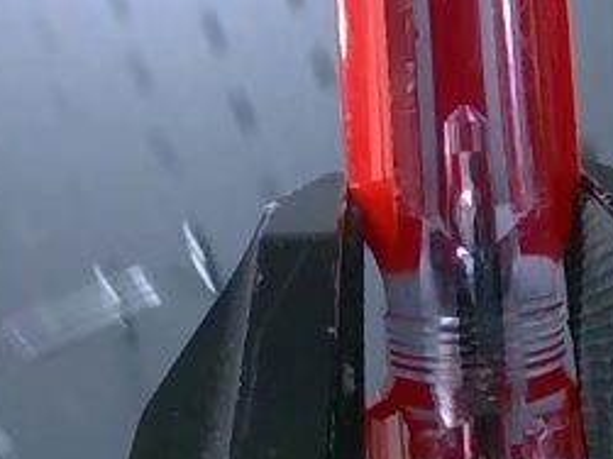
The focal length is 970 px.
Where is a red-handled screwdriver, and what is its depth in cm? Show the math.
Pixel: (453, 3)
Edge pixels: (346, 153), (575, 136)
Size in pixels = sqrt((575 - 346)**2 + (153 - 136)**2) = 230 px
True size ~ 2.3 cm
Depth = focal length * true size / size in pixels = 970 * 2.3 / 230 = 9.7 cm
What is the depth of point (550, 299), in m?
0.092
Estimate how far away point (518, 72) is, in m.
0.091
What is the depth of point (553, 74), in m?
0.093
